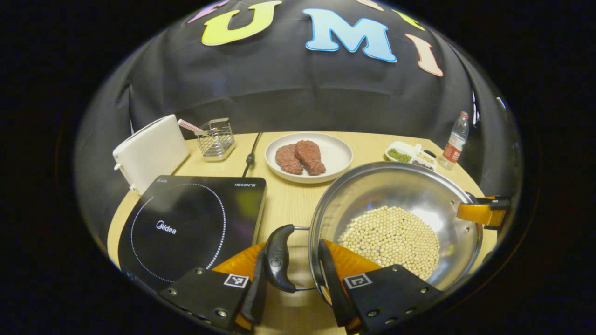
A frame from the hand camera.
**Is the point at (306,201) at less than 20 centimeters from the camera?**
no

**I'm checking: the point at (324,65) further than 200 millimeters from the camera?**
yes

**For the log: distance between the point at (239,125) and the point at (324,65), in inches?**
about 16.4 inches

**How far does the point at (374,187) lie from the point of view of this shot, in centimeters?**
about 21.9 centimeters

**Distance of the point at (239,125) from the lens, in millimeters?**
about 548 millimeters

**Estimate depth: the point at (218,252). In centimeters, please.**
about 12.7 centimeters

